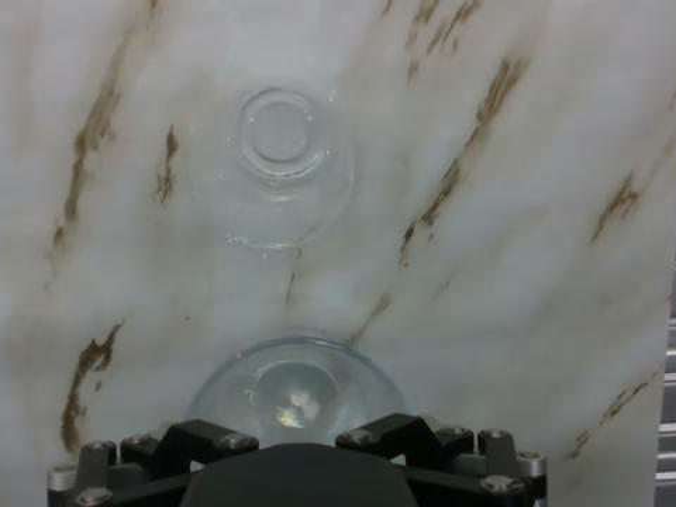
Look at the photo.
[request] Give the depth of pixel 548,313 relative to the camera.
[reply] 39.3 centimetres
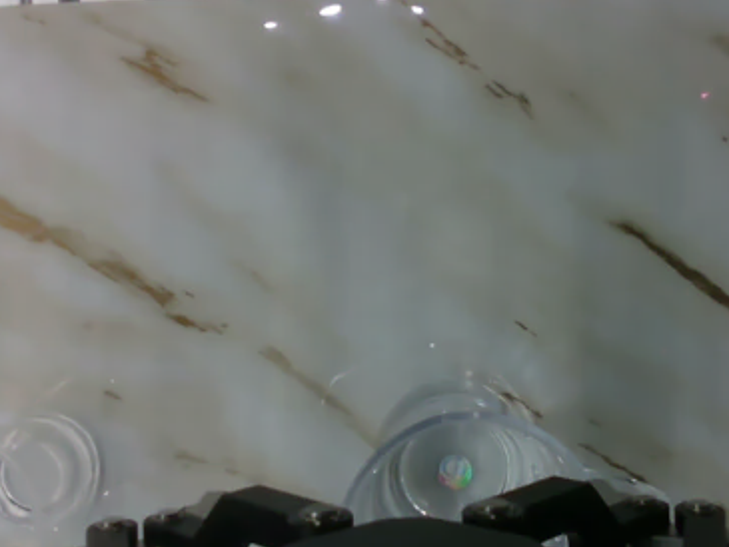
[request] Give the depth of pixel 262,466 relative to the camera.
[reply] 43.3 centimetres
